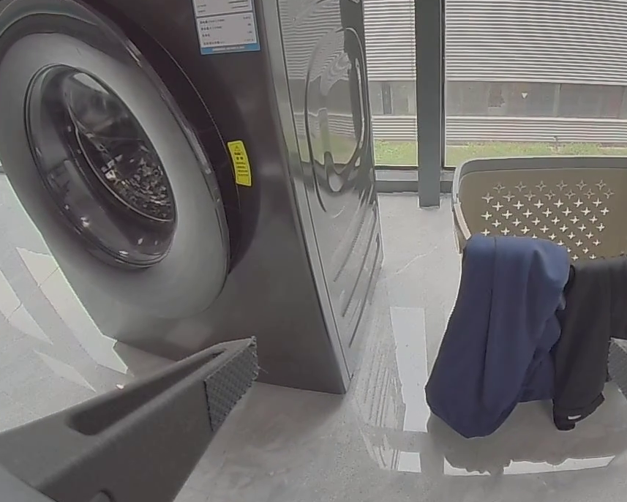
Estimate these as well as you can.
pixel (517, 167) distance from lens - 58.6 cm.
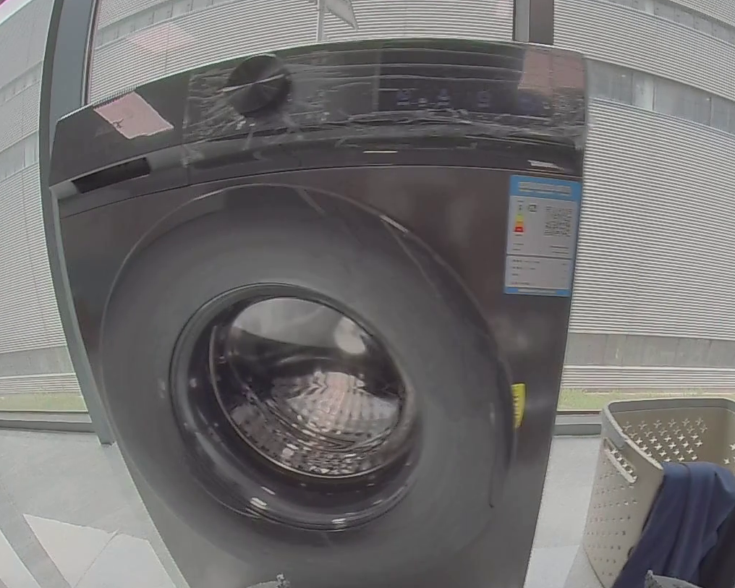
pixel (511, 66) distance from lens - 30.5 cm.
